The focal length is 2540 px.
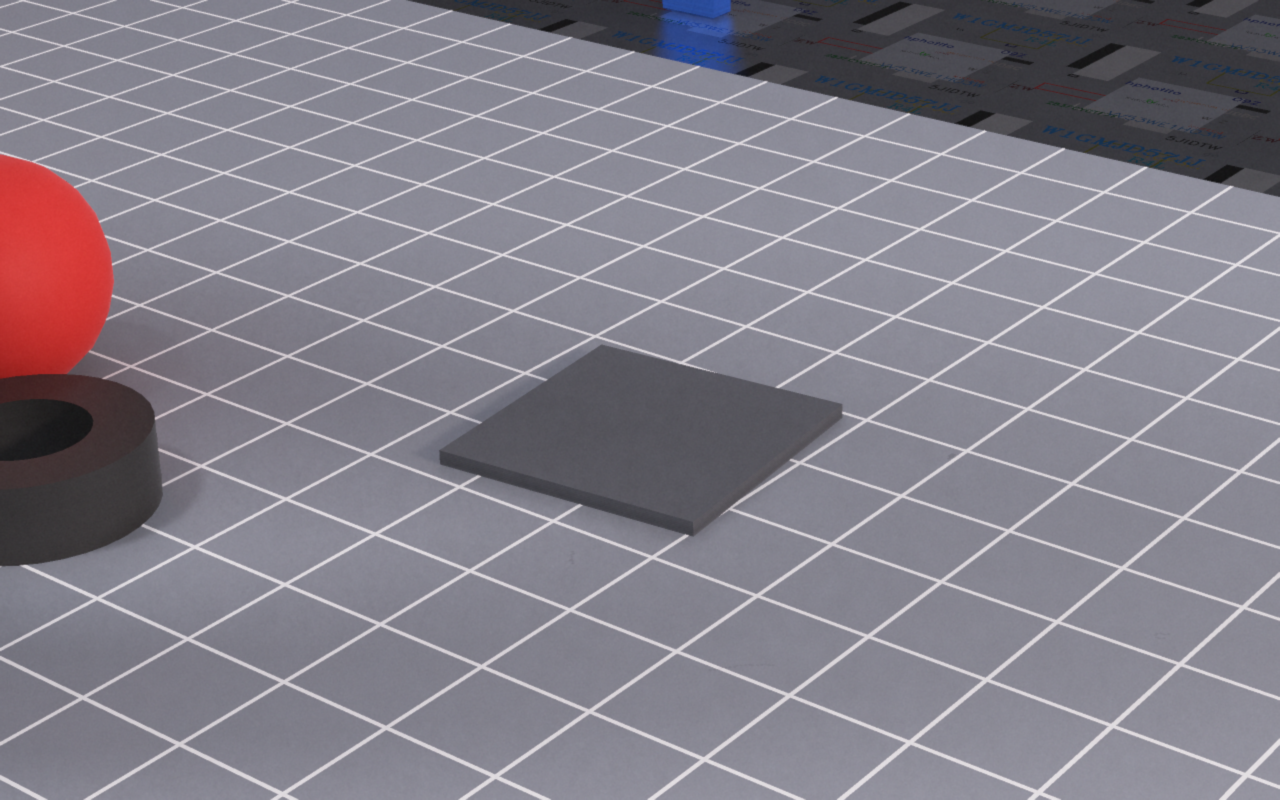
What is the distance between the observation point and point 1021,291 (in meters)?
0.688

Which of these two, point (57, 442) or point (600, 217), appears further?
point (600, 217)

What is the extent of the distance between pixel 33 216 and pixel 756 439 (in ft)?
0.595

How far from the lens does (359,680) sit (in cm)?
51.4

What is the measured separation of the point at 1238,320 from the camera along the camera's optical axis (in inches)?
26.29

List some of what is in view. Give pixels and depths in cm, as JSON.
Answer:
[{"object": "tile", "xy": [643, 438], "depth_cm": 60.2}]

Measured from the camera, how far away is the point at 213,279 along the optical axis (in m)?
0.705

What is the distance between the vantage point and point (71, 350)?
622 mm

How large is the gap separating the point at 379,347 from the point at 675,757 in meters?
0.207

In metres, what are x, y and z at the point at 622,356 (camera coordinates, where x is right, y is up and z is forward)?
(-0.004, 0.011, 0.645)

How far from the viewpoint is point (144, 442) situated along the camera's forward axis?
57.2cm

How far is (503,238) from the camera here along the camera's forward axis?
729 mm

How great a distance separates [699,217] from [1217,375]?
0.561ft

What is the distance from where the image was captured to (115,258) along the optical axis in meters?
0.720

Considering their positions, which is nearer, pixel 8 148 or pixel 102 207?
pixel 102 207

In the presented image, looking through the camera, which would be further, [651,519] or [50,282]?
[50,282]

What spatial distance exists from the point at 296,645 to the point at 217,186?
27.6 centimetres

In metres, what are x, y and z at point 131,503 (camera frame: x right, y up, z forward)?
(-0.114, -0.023, 0.570)
